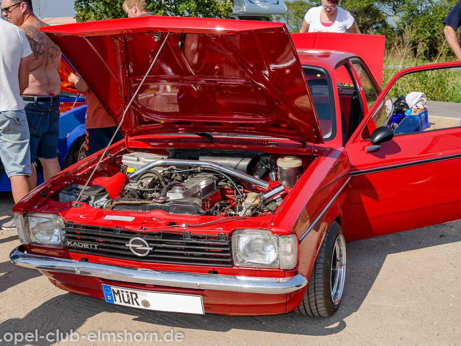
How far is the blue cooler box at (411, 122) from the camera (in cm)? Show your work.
Opposite edges: (392, 123), (428, 117)
Actual size ≈ 31.5 cm
Size in the image = √((428 − 392)² + (123 − 117)²) = 36 px
Focal length ≈ 490 px
Depth = focal length × actual size / size in the image = 490 × 31.5 / 36 = 428.8 cm
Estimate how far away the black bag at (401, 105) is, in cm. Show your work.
Opposite edges: (402, 95), (401, 113)
Actual size ≈ 19.6 cm
Size in the image = √((402 − 401)² + (113 − 95)²) = 18 px
Depth = focal length × actual size / size in the image = 490 × 19.6 / 18 = 533.6 cm
